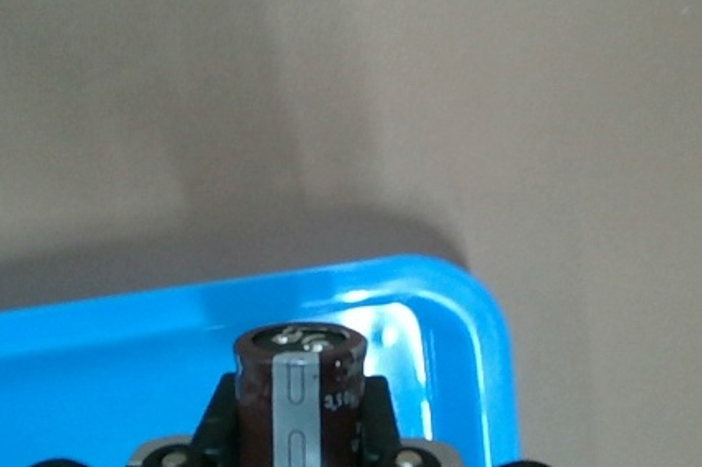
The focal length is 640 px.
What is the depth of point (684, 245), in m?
0.253
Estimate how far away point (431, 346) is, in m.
0.242
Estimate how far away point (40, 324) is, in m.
0.196
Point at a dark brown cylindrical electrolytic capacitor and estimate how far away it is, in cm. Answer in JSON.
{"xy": [300, 375], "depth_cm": 12.5}
